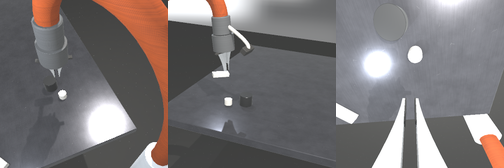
the cap at (415, 54) distance from the cylinder at (390, 21) ... 76mm
farther from viewpoint the surface at (403, 157) vs the block at (343, 113) ... The surface at (403, 157)
larger camera distance the cylinder at (390, 21) or the cap at (415, 54) ... The cap
depth order the surface at (441, 53) vs the surface at (340, 137) - farther ... The surface at (340, 137)
estimated 3D distance, the surface at (409, 45) to the block at (343, 113) ... 305mm
depth to the surface at (453, 152) ... 2060mm
